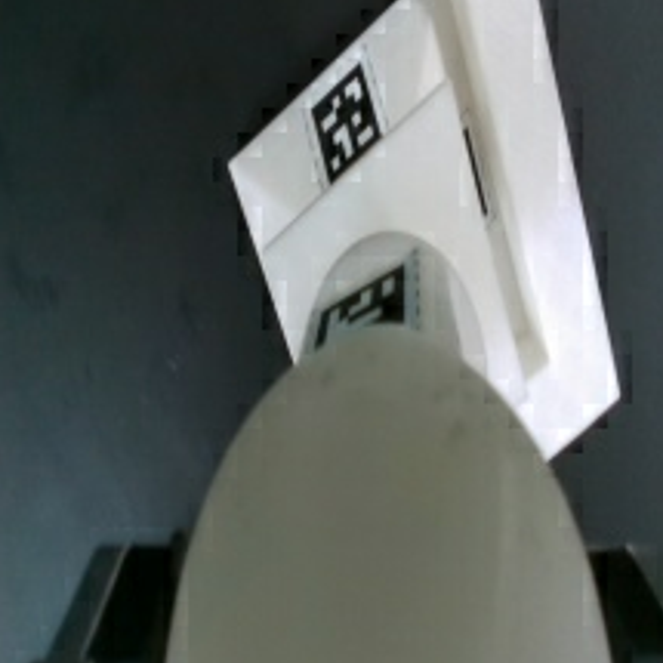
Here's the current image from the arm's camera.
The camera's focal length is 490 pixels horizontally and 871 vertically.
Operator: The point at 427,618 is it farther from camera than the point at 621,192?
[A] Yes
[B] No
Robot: B
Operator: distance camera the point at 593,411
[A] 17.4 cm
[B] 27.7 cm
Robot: A
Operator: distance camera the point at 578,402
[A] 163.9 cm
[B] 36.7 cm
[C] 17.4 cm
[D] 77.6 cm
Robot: C
